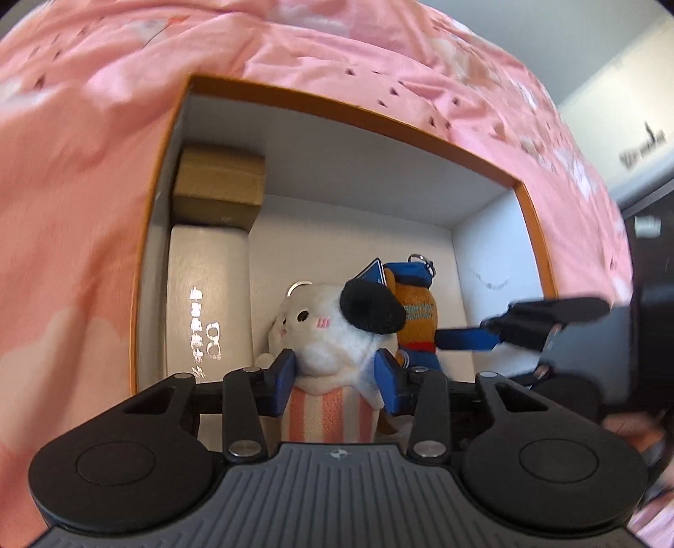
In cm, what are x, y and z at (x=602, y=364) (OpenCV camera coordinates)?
(13.3, 4.2, 11.3)

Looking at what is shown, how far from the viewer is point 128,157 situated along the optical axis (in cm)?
17.7

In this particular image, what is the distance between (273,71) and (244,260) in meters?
0.21

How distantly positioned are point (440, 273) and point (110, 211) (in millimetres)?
305

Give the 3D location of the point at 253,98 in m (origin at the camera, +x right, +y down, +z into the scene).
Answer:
(-0.050, -0.108, 0.159)

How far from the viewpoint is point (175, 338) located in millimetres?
168

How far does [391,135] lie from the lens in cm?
20.2

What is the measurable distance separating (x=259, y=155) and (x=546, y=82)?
2539 millimetres

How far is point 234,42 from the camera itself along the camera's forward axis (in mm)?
260

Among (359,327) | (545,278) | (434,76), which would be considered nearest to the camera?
(359,327)

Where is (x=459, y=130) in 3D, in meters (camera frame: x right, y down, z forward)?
(0.170, -0.213, 0.384)

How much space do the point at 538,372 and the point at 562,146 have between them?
3.270 feet

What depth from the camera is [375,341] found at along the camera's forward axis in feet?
0.48

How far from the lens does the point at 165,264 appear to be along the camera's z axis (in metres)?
0.18

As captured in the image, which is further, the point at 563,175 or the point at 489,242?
the point at 563,175

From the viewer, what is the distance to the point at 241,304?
7.81 inches

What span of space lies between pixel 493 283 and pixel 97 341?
0.34 meters

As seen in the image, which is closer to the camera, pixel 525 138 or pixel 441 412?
pixel 441 412

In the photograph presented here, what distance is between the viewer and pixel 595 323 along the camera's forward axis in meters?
0.14

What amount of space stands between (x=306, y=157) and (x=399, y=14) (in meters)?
0.44

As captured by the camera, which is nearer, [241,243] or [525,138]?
[241,243]

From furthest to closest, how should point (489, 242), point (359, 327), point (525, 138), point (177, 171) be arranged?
1. point (525, 138)
2. point (489, 242)
3. point (177, 171)
4. point (359, 327)

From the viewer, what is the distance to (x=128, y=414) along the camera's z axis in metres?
0.06
